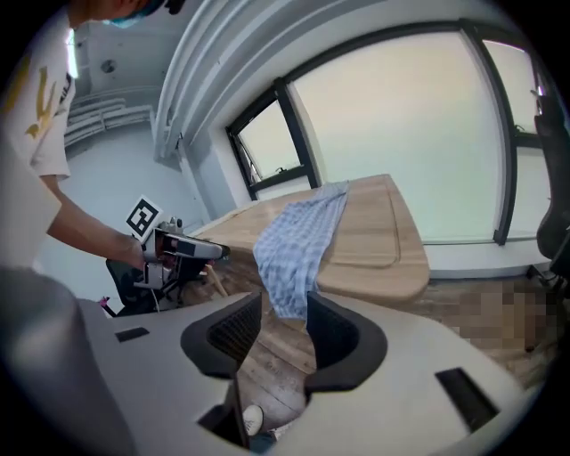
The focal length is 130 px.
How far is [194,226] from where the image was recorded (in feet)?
6.55

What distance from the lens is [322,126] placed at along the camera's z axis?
0.98 metres

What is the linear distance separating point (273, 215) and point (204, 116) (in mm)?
1730

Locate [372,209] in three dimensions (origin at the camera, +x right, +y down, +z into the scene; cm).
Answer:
(21.3, -3.8, 28.2)

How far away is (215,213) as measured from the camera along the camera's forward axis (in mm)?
2098

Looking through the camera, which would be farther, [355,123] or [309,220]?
[355,123]

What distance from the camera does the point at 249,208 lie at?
1031 millimetres

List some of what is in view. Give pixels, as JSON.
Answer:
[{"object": "pants", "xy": [298, 240]}]

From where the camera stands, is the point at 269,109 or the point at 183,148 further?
the point at 183,148

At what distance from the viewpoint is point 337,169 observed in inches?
42.72

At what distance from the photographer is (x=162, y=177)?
5.407 feet

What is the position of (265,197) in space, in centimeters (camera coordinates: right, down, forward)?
(-21.2, -37.0, 171.7)

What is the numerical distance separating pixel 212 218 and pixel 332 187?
1921 mm

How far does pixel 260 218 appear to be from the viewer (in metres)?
0.58

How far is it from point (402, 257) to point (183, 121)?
6.759 ft

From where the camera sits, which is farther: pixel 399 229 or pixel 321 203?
pixel 321 203

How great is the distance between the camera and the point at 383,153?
81.0 cm

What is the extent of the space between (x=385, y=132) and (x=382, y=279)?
116.7cm
